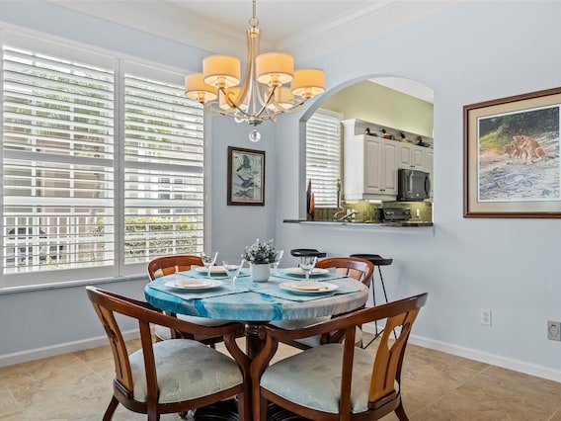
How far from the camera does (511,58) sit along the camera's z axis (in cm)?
312

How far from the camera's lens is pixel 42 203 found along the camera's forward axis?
316cm

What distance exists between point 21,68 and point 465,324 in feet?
13.2

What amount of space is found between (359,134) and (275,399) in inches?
181

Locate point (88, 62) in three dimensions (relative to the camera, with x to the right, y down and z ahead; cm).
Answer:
(-162, -124, 340)

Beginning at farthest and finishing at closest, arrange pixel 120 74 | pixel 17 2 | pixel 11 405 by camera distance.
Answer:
pixel 120 74, pixel 17 2, pixel 11 405

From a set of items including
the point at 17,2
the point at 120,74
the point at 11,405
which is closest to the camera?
the point at 11,405

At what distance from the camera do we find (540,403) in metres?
2.57

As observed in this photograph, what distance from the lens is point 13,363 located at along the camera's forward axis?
10.0 feet

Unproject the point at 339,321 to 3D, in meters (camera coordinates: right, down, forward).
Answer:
(0.23, 0.43, 1.61)

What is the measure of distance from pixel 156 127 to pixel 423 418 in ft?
10.4

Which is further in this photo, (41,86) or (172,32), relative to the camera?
(172,32)

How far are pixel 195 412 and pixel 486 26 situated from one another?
3445 millimetres

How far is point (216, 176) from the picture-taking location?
4.37m

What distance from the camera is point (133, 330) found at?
3.77 m

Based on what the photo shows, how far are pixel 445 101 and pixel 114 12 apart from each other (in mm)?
2975

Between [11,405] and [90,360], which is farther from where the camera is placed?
[90,360]

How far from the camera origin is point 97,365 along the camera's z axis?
3.08 meters

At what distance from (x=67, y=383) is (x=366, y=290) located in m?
2.11

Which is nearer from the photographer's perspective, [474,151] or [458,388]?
[458,388]

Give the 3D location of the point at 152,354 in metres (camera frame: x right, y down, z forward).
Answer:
(-0.52, 0.59, 1.66)

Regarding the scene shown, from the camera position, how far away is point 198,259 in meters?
3.18

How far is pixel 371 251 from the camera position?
401 cm
